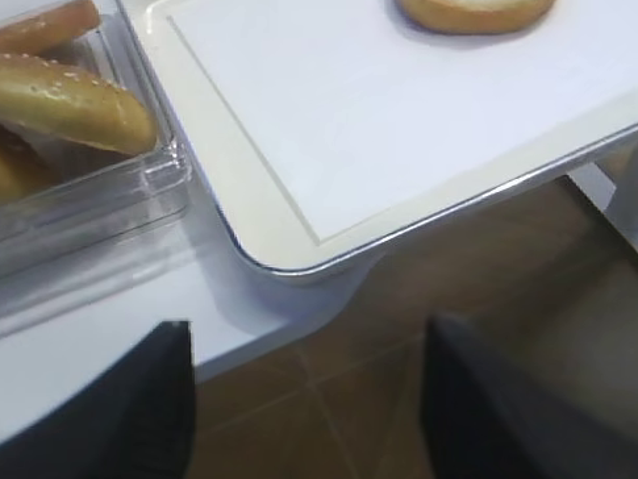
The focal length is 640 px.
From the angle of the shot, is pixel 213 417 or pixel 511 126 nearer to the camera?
pixel 511 126

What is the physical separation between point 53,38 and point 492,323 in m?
1.04

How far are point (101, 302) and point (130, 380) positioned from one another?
0.21 meters

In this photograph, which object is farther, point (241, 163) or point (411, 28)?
point (411, 28)

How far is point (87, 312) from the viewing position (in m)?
0.29

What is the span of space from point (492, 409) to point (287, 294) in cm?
20.8

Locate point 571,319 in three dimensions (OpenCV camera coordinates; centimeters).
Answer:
(46.4, 14.6, 120.6)

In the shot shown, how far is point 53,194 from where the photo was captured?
264 millimetres

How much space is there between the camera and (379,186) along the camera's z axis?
31.5 centimetres

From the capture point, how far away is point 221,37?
38.6 cm

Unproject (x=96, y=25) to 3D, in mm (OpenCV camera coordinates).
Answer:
(-122, -117, 352)

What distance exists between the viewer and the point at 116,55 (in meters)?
0.37

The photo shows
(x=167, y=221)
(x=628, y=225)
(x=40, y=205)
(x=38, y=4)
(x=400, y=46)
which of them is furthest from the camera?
(x=628, y=225)

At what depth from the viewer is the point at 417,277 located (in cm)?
129.2

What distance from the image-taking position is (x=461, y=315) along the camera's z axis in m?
1.23

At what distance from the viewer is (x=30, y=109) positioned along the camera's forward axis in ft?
0.83

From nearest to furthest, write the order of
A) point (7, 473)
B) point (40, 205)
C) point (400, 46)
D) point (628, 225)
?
point (7, 473) < point (40, 205) < point (400, 46) < point (628, 225)

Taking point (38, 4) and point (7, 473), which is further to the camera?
point (38, 4)

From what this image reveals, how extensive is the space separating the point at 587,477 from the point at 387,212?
23.7 cm

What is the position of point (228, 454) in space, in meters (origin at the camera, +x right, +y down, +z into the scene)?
(-0.155, 0.368, 1.101)

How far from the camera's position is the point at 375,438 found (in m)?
1.10

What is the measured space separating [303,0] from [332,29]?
33 millimetres

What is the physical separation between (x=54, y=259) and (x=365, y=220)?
14.8 centimetres
